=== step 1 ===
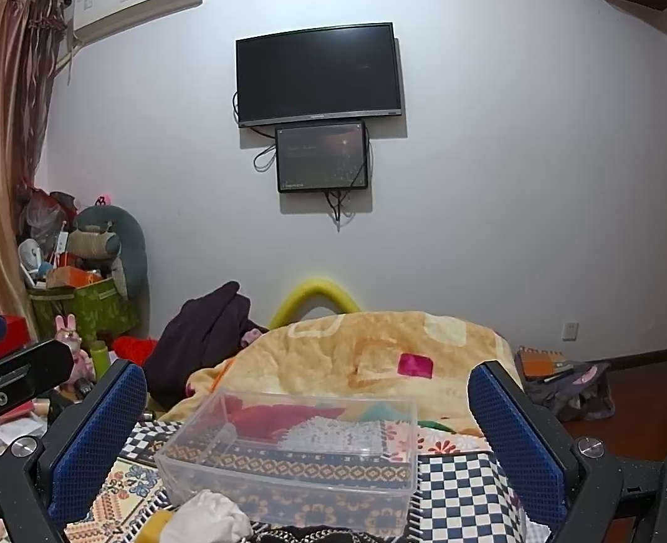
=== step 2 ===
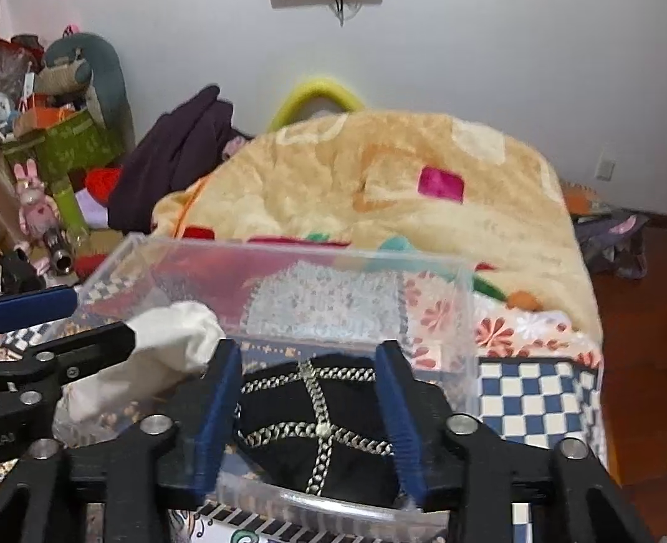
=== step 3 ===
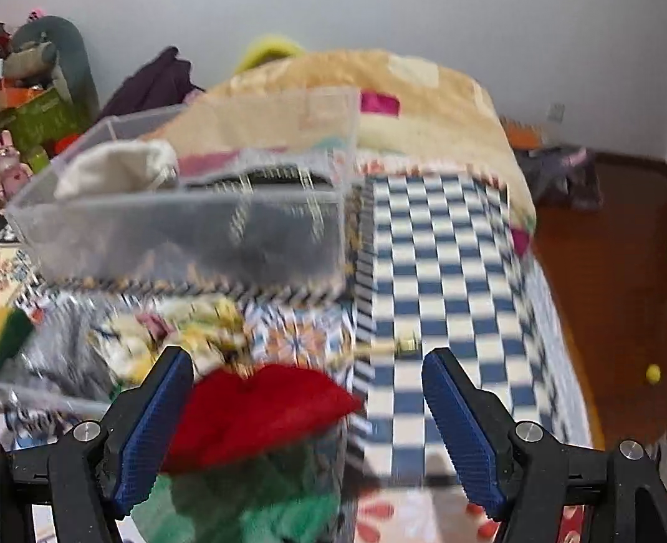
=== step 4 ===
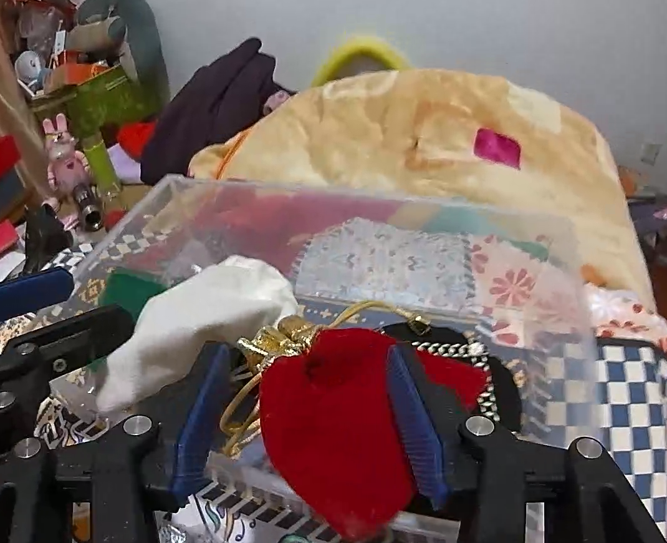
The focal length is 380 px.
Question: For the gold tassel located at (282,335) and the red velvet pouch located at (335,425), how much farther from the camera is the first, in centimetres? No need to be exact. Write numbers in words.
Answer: Four centimetres

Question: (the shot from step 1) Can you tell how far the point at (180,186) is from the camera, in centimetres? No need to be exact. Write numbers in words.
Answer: One hundred seventy-eight centimetres

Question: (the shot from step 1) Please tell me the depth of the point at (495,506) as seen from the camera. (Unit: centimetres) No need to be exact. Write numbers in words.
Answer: Thirty-three centimetres

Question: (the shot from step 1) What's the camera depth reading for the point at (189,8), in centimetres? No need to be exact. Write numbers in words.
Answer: One hundred fifty-eight centimetres

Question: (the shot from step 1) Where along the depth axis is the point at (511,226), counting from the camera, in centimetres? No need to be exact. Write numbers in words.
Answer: One hundred sixty-two centimetres

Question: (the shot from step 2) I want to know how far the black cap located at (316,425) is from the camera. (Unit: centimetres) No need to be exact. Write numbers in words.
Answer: Eighteen centimetres

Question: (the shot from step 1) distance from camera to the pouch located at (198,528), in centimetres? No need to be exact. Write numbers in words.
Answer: Twenty-four centimetres

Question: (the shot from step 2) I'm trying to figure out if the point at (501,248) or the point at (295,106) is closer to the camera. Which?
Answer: The point at (501,248)

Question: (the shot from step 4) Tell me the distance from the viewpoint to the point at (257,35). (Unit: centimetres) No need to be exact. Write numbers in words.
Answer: One hundred thirty-two centimetres

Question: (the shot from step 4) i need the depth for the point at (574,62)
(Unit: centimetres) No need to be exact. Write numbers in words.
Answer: One hundred eight centimetres

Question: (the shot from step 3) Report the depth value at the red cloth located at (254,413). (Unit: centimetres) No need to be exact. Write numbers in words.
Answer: Twelve centimetres

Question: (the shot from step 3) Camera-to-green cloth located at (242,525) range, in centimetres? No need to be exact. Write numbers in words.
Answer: Twelve centimetres

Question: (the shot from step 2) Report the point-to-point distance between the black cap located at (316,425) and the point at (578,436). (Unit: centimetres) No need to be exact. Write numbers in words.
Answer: Seventeen centimetres

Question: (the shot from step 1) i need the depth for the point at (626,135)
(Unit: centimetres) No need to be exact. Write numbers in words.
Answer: One hundred forty-four centimetres

